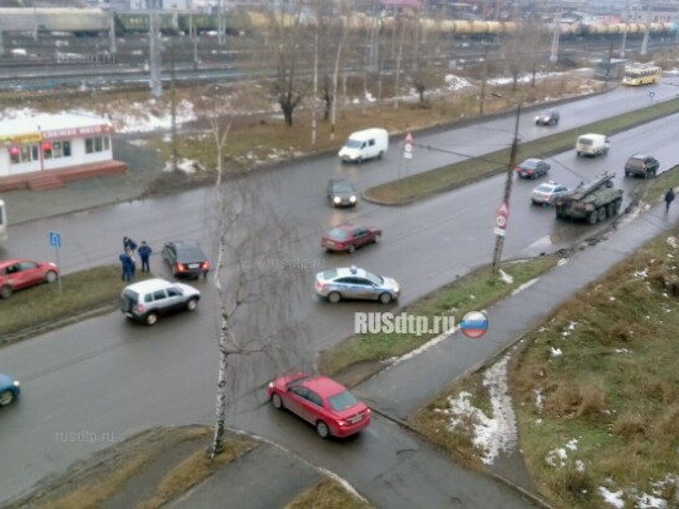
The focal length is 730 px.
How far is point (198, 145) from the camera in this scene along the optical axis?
4486 centimetres

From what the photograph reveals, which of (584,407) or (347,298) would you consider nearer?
(584,407)

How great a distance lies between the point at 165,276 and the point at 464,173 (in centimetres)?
2272

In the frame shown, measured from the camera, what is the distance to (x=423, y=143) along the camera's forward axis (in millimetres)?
51948

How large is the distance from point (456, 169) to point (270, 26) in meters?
17.0

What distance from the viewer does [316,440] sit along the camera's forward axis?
17499mm

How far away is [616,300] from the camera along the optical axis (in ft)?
88.7

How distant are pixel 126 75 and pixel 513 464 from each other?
53938 mm

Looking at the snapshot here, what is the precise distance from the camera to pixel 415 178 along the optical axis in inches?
1665

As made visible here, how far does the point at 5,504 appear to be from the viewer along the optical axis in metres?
14.7

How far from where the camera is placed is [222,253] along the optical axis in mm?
14613

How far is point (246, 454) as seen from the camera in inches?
648

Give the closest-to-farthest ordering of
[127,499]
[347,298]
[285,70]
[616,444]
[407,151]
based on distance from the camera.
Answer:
[127,499] → [616,444] → [347,298] → [407,151] → [285,70]

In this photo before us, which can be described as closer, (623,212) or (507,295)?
(507,295)

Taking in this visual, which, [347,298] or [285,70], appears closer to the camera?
[347,298]

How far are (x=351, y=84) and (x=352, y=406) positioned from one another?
5503cm

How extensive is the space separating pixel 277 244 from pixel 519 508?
770 cm

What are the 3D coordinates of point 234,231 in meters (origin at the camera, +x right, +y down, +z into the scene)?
(-2.41, -0.52, 16.71)

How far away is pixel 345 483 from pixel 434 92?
62.5 m

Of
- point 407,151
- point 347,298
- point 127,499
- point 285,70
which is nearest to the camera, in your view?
point 127,499

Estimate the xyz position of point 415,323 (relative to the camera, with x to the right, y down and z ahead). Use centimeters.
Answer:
(249, 228, 2394)

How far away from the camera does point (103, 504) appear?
571 inches

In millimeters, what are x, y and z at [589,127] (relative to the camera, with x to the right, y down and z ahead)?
(21278, -10823, 61942)
